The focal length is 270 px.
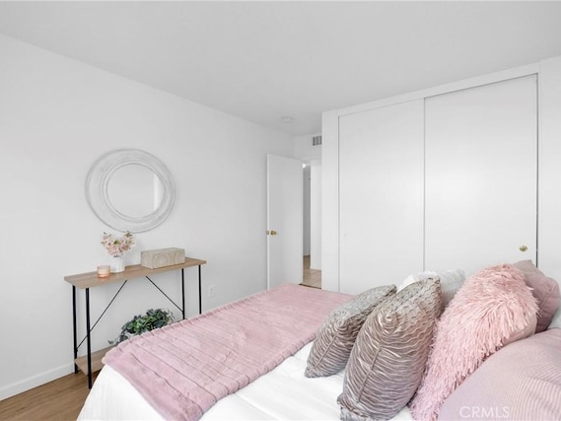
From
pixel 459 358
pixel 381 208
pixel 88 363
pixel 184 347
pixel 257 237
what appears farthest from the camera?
pixel 257 237

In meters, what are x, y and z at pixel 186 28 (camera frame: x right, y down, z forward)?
(-0.62, -1.21, 1.85)

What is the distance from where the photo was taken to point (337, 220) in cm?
340

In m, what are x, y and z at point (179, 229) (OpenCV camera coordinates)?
(-1.09, 0.20, 3.05)

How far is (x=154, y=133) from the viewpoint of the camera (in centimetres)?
283

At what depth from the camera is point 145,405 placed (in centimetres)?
108

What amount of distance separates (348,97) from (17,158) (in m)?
2.93

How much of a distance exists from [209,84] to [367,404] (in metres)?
2.79

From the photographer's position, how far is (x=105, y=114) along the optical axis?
2.48 metres

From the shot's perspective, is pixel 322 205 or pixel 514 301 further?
pixel 322 205

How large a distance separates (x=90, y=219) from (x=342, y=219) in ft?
8.43

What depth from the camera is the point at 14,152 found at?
80.0 inches

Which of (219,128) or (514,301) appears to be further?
(219,128)

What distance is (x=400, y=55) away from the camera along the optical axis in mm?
2162

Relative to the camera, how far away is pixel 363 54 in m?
2.15

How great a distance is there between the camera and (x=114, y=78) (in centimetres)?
254

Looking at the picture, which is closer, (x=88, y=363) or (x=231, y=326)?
(x=231, y=326)

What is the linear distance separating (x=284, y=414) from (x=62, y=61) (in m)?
2.87

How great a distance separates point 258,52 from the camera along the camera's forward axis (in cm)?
213

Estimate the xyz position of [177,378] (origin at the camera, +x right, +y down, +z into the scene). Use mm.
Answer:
(-428, 703, 1170)

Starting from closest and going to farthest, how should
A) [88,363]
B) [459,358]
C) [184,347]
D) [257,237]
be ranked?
[459,358] → [184,347] → [88,363] → [257,237]

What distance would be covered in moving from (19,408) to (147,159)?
2.07 metres

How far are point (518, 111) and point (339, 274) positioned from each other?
2.38 m
